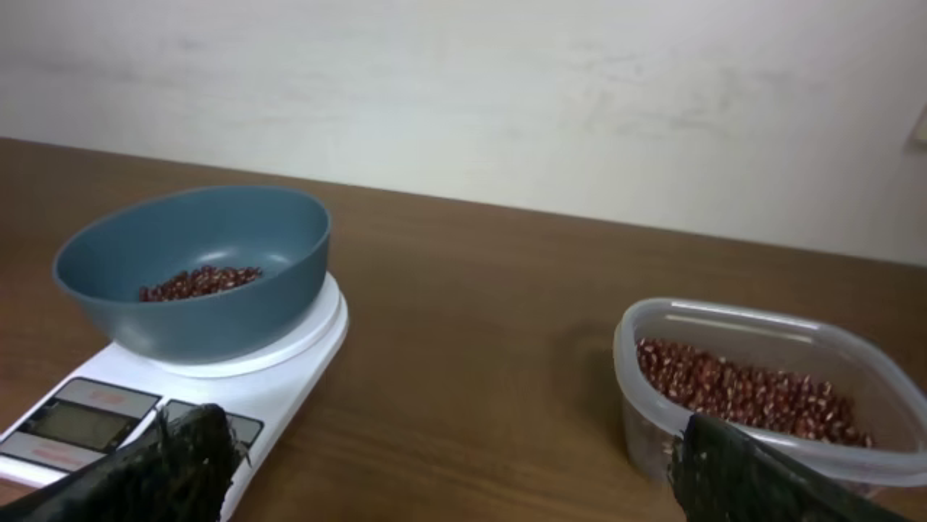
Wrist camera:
How far ahead of the fingertips is the scale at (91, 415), measured along the gripper's pointing direction?
A) 46 mm
B) 100 mm
C) 148 mm
D) 68 mm
=> C
What distance is the bowl at (239, 226) from the camera at?
A) 208 mm
B) 397 mm
=> B
Is the scale sitting left or right of the fingertips?
A) left
B) right
=> A
You're trying to reach the bowl at (239, 226). Move left or right?
A) right
B) left
=> B
